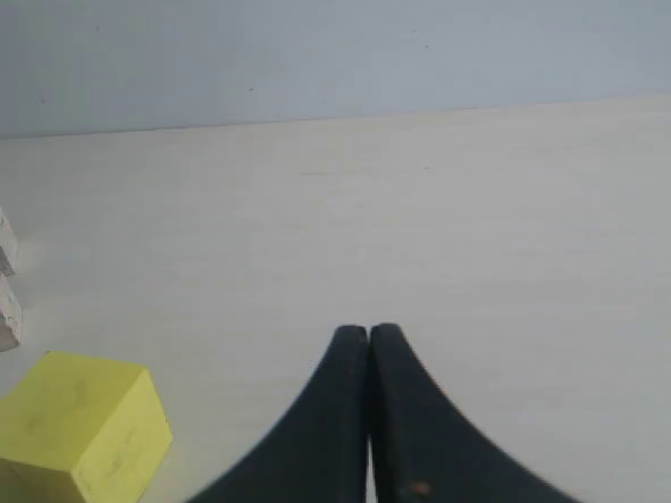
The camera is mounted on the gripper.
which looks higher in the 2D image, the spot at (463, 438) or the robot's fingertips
The robot's fingertips.
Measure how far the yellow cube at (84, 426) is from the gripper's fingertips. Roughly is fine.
8in.
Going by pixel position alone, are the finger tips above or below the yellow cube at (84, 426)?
Above.
